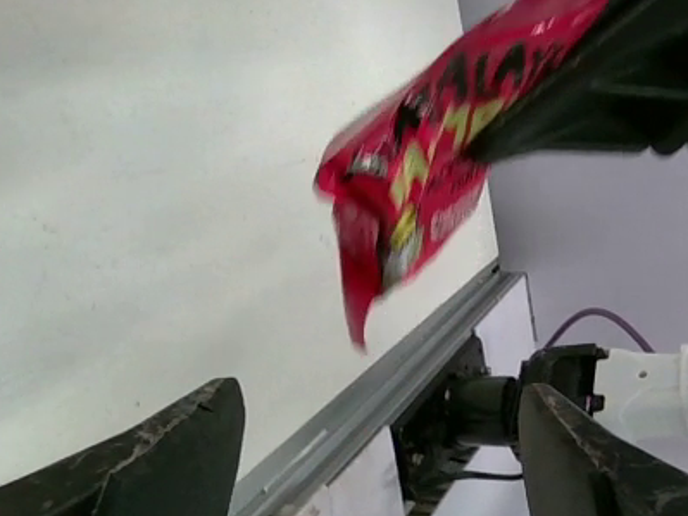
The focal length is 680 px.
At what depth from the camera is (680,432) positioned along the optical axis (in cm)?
46.7

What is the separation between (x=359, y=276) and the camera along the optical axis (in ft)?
0.57

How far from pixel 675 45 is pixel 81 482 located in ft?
0.61

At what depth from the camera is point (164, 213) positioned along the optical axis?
343 mm

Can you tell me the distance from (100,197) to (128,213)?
0.01m

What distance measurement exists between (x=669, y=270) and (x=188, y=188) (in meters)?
0.60

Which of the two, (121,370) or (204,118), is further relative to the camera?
(204,118)

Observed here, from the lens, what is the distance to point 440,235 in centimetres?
19.1

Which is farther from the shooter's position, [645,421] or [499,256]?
[499,256]

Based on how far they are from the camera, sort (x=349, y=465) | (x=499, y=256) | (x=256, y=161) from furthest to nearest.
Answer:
1. (x=499, y=256)
2. (x=349, y=465)
3. (x=256, y=161)

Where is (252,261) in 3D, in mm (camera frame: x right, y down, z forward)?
(-52, 3, 397)

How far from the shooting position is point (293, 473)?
42.8 cm

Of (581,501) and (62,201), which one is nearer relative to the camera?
(581,501)

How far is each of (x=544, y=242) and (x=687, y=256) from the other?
0.16m

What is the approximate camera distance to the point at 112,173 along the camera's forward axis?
320mm

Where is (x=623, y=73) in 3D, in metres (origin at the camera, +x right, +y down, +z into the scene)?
(0.078, -0.052, 0.188)

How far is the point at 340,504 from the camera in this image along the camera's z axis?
1.454 ft

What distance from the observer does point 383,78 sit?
560mm

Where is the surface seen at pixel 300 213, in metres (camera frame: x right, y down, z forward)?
(-0.027, -0.028, 0.443)

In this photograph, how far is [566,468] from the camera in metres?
0.10

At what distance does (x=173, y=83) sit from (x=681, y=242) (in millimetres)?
599

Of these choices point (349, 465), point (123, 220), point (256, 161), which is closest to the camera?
point (123, 220)

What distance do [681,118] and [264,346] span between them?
0.852 ft
